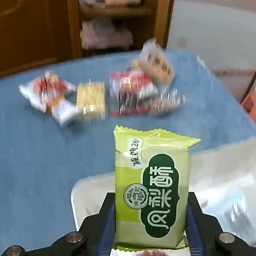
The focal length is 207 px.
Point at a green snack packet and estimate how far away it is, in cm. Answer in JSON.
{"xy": [154, 191], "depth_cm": 11.1}
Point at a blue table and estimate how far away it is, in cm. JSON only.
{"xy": [14, 161], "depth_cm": 33.6}
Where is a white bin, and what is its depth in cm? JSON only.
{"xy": [88, 191], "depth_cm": 27.1}
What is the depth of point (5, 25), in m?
0.982
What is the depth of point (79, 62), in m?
0.537
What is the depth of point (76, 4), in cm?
107.0
